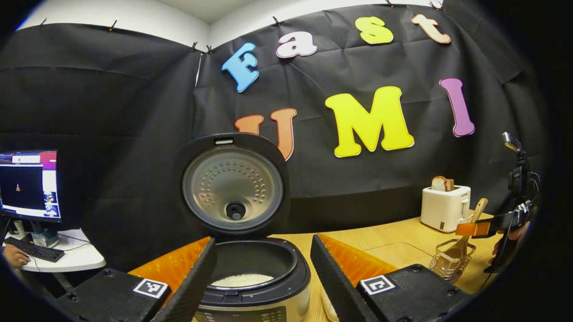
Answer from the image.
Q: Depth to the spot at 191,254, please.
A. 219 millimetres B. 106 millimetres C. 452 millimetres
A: B. 106 millimetres
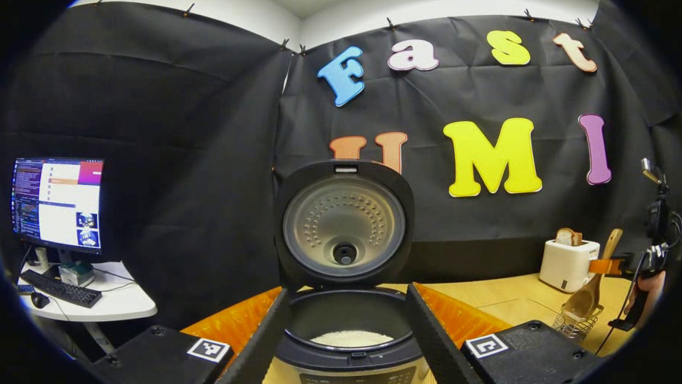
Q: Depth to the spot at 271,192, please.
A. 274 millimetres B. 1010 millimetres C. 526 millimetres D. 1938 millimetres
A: B. 1010 millimetres
